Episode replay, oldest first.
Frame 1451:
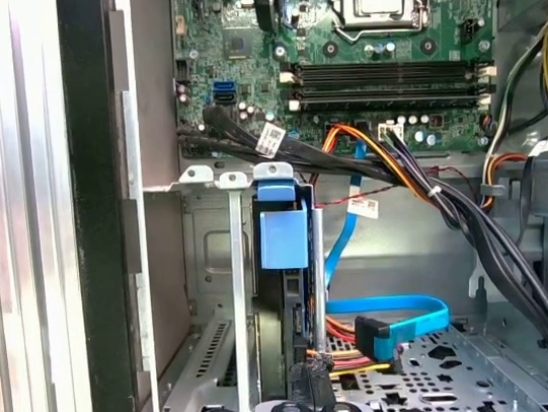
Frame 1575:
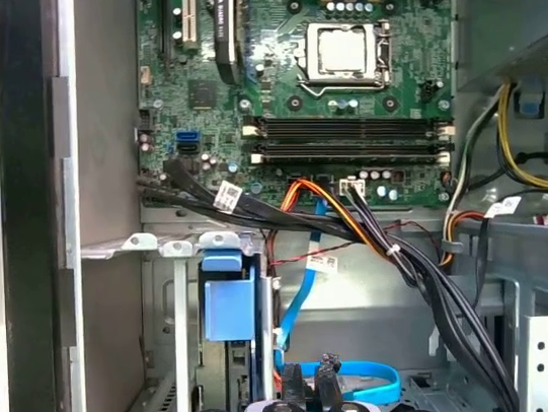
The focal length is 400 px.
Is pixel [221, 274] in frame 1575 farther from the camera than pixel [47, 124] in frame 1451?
no
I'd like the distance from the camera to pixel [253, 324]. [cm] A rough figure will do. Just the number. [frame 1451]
19
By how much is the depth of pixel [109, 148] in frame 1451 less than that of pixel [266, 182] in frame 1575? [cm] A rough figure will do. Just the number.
15
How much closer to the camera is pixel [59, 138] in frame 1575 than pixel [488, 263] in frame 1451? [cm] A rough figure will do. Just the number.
6
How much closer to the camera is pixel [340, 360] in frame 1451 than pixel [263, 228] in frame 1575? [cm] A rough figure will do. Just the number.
7
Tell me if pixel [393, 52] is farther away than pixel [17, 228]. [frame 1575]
yes
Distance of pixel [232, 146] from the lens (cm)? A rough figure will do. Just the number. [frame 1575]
31
